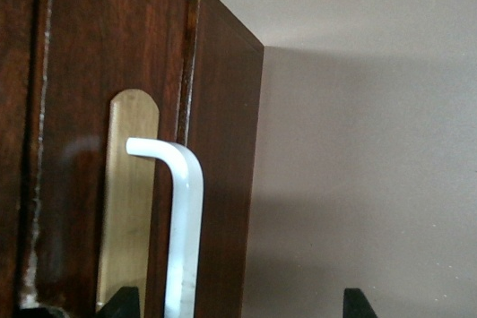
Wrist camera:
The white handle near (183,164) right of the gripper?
no

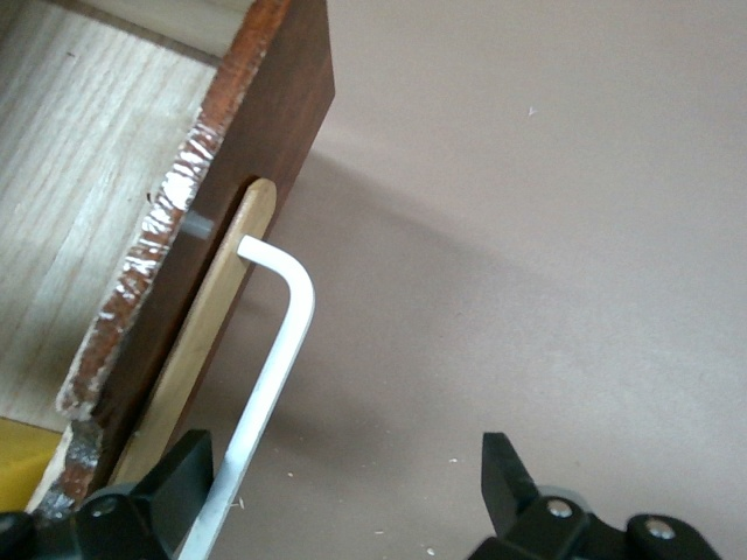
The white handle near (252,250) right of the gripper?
no

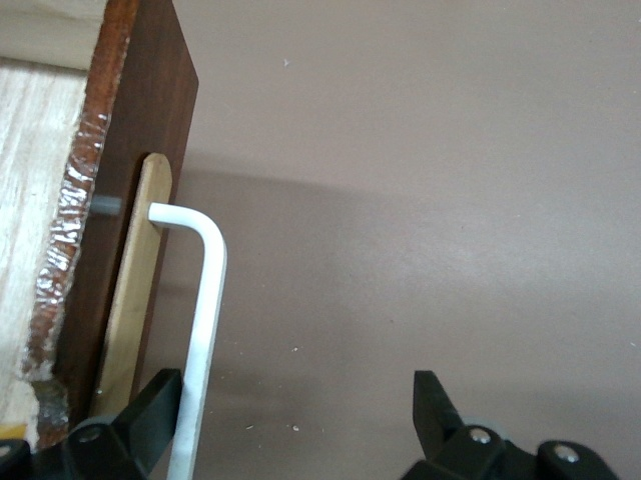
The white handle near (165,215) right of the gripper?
no

